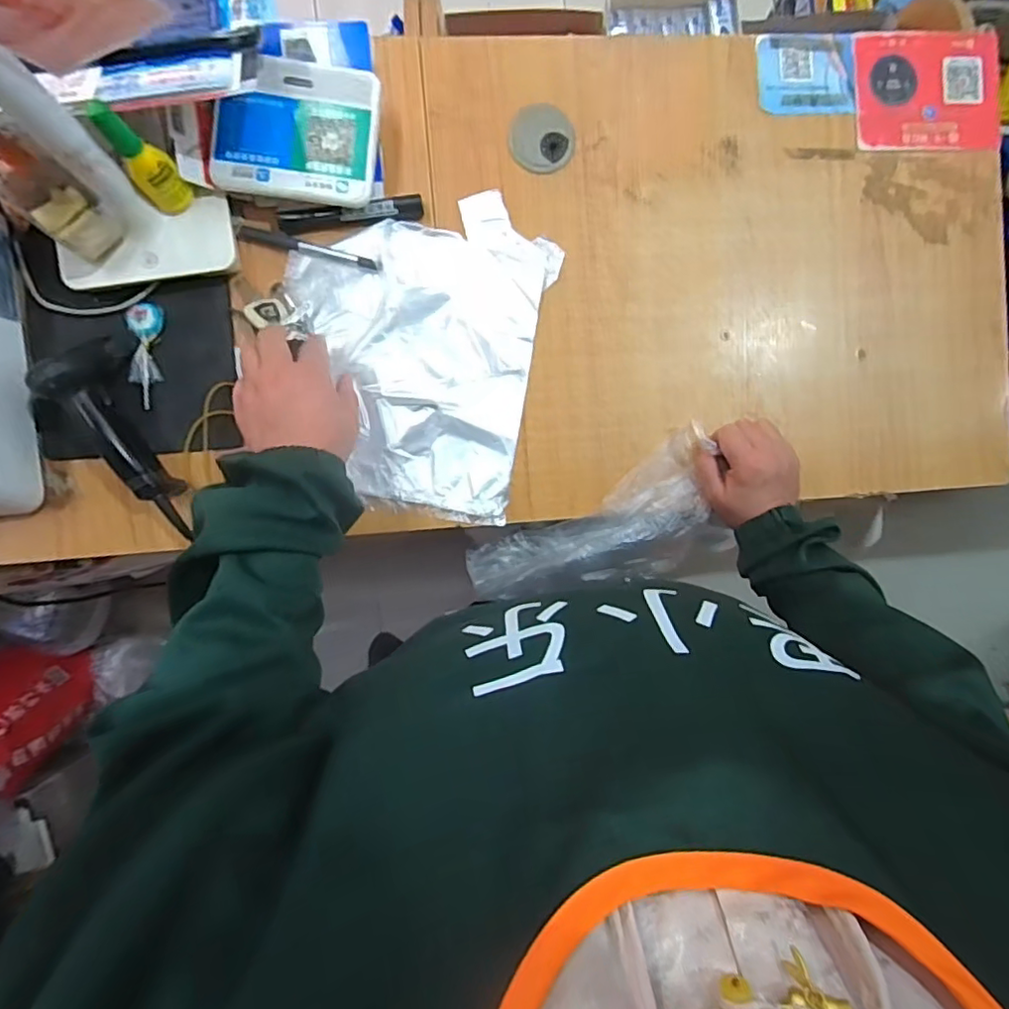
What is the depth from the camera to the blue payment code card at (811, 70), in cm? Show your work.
Opposite edges: (756, 75), (852, 75)
Physical size parallel to the image plane ≈ 9.7 cm
Apparent size = 852 − 756 = 96 px
Focal length ≈ 590 px
Distance from the camera = focal length × physical size / apparent size = 590 × 9.7 / 96 = 59.6 cm
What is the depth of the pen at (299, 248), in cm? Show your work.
Opposite edges: (235, 229), (380, 266)
Physical size parallel to the image plane ≈ 14.1 cm
Apparent size = √((380 − 235)² + (266 − 229)²) = 150 px
Distance from the camera = focal length × physical size / apparent size = 590 × 14.1 / 150 = 55.5 cm
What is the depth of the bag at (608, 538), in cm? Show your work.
Opposite edges: (473, 590), (715, 453)
Physical size parallel to the image plane ≈ 29.1 cm
Apparent size = √((715 − 473)² + (590 − 453)²) = 278 px
Distance from the camera = focal length × physical size / apparent size = 590 × 29.1 / 278 = 61.8 cm
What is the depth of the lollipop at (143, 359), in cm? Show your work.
Opposite edges: (145, 302), (145, 409)
Physical size parallel to the image plane ≈ 10.0 cm
Apparent size = 409 − 302 = 107 px
Distance from the camera = focal length × physical size / apparent size = 590 × 10.0 / 107 = 55.1 cm
